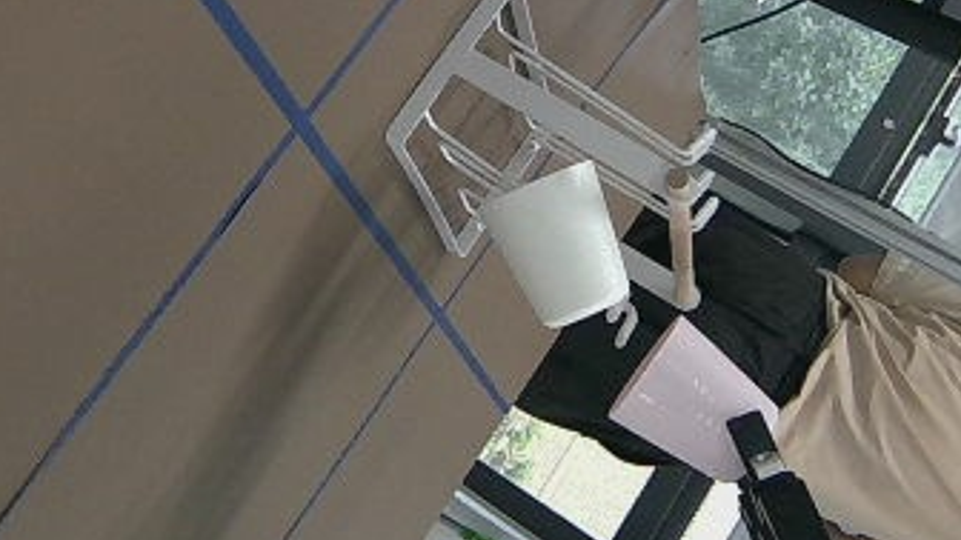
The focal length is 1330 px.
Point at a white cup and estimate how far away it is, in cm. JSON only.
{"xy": [553, 230], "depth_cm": 77.0}
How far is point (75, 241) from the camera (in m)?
0.58
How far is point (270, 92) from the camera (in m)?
0.66
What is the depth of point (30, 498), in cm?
65.6
